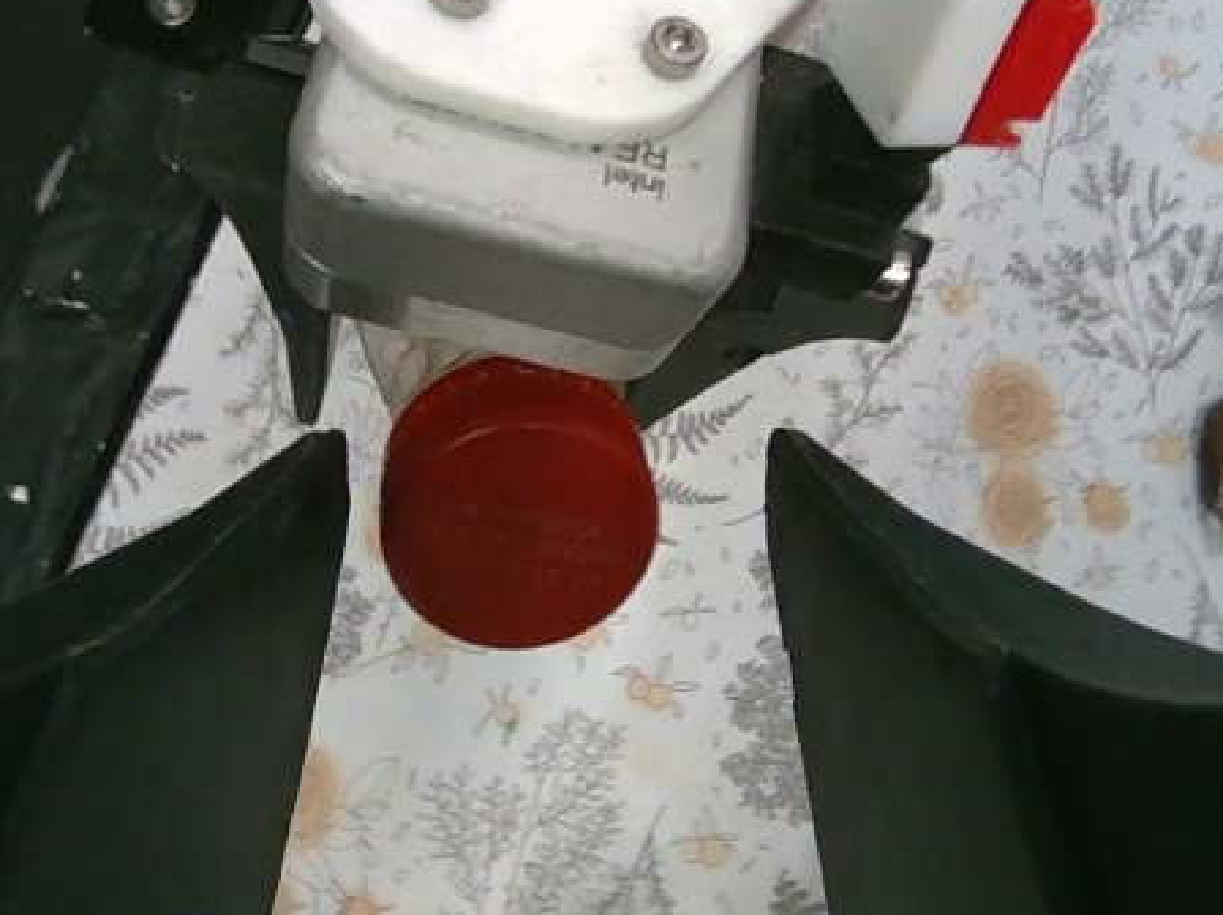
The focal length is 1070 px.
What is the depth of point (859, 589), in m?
0.10
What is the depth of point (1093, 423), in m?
0.45
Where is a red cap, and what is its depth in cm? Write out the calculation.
Pixel: (516, 507)
Edge pixels: (383, 490), (659, 520)
Apparent size = sqrt((659 - 383)**2 + (520 - 490)**2) = 278 px
Physical size ~ 3.7 cm
Depth = focal length * physical size / apparent size = 1070 * 3.7 / 278 = 14.2 cm
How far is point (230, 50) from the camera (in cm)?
45.7
